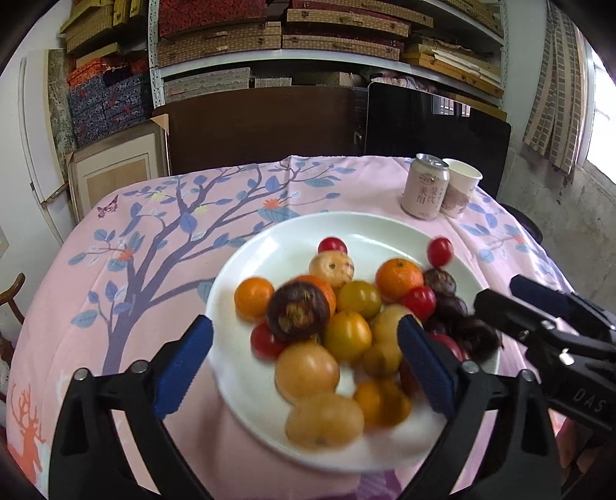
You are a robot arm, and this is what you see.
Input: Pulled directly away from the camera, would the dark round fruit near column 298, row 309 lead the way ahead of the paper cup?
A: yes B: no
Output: B
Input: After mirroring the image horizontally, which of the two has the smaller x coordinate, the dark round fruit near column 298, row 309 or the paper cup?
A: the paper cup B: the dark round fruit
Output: A
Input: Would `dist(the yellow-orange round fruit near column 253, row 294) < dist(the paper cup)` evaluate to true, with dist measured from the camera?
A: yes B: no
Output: A
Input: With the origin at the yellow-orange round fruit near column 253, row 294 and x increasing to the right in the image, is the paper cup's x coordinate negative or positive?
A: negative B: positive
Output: B
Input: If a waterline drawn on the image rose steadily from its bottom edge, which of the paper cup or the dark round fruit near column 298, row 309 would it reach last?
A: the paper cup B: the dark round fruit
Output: A
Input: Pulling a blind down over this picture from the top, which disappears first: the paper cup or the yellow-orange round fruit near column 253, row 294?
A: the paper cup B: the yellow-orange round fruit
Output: A
